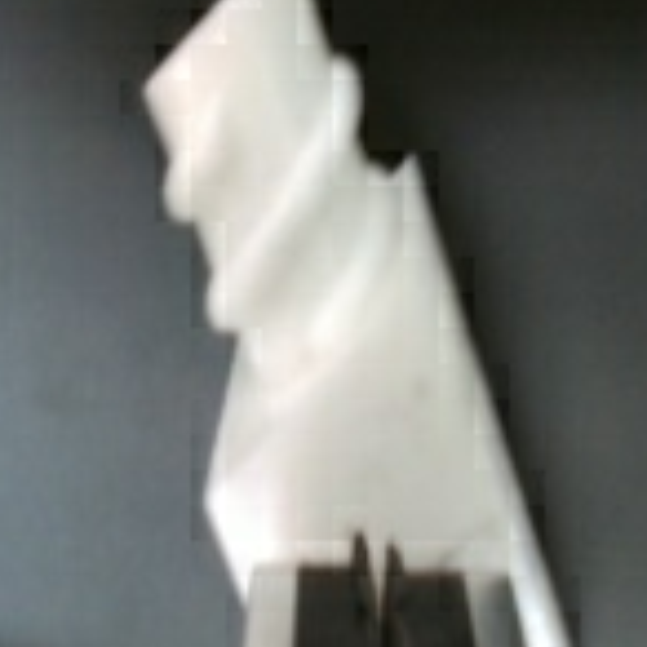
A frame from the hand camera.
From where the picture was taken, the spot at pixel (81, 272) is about 10.7cm away.
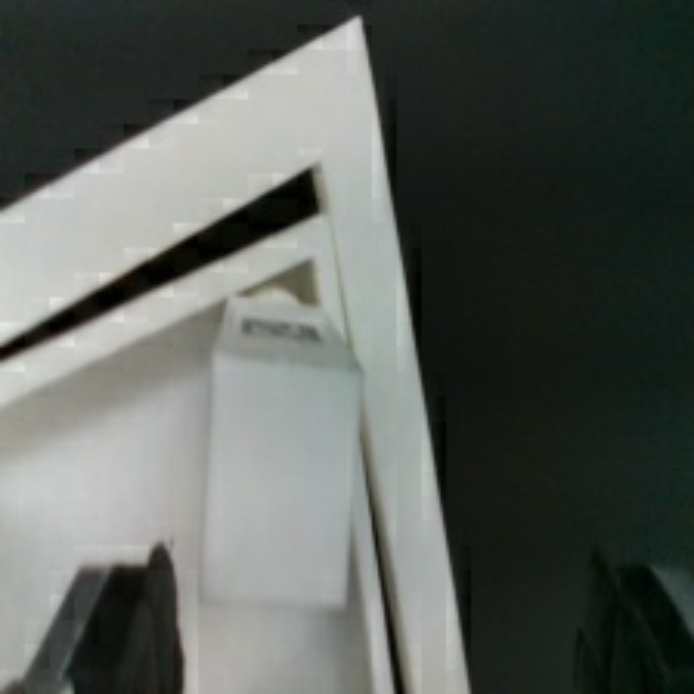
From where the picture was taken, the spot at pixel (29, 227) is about 14.3cm away.
